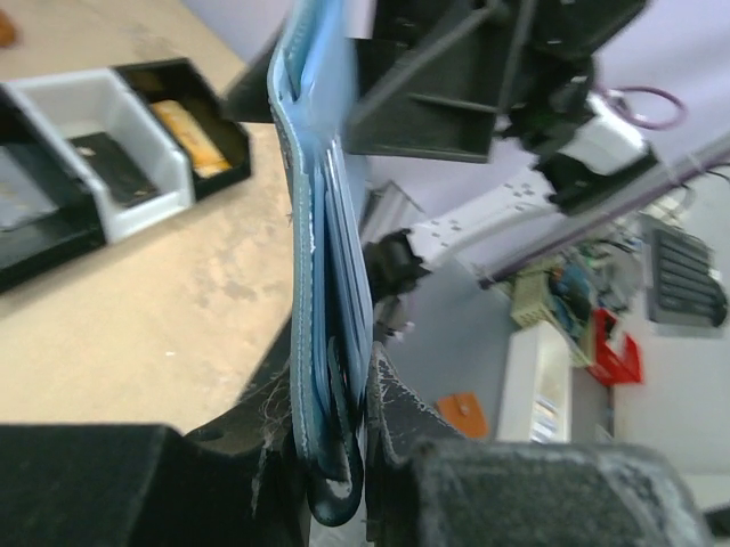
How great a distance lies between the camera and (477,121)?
7.96 inches

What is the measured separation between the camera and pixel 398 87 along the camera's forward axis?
6.55 inches

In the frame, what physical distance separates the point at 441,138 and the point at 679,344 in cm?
349.8

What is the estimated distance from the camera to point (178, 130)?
2.095ft

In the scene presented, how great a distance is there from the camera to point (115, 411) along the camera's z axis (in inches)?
17.82

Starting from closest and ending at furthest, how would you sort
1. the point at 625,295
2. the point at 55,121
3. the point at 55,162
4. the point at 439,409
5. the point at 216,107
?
the point at 55,162 → the point at 55,121 → the point at 216,107 → the point at 439,409 → the point at 625,295

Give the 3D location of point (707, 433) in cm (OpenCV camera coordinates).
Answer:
(191.6, 88.9, 249.4)

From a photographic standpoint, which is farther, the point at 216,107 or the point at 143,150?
the point at 216,107

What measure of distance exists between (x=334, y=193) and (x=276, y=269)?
0.58 m

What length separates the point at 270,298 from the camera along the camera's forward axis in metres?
0.64

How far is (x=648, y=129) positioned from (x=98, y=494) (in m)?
0.87

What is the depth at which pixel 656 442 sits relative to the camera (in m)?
2.69

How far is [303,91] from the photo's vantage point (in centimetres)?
10.9

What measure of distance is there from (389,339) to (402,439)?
714 mm

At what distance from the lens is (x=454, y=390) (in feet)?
2.59

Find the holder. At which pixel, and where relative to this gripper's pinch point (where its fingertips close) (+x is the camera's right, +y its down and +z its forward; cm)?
(325, 274), offset (-0.2, -2.6, -5.3)

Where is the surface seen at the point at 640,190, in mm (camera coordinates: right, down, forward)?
(463, -149, 755)

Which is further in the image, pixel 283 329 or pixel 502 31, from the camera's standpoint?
pixel 283 329
